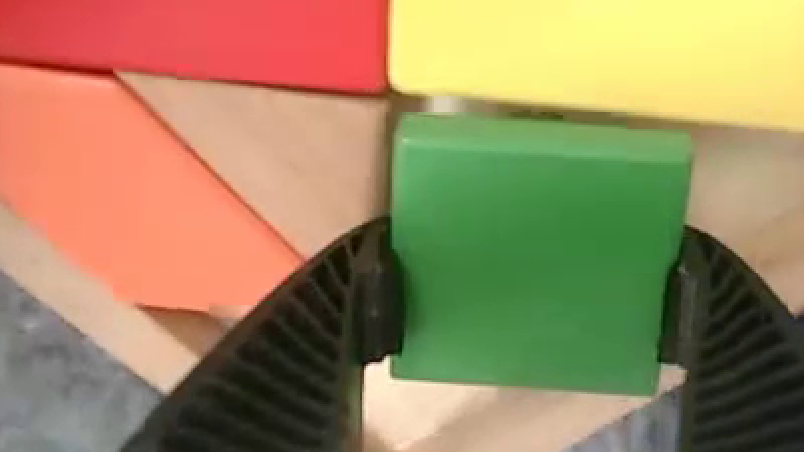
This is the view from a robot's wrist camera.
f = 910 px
the green square @ (537, 228) breadth:
35 mm
camera-to-green square @ (537, 228) distance:
112 mm
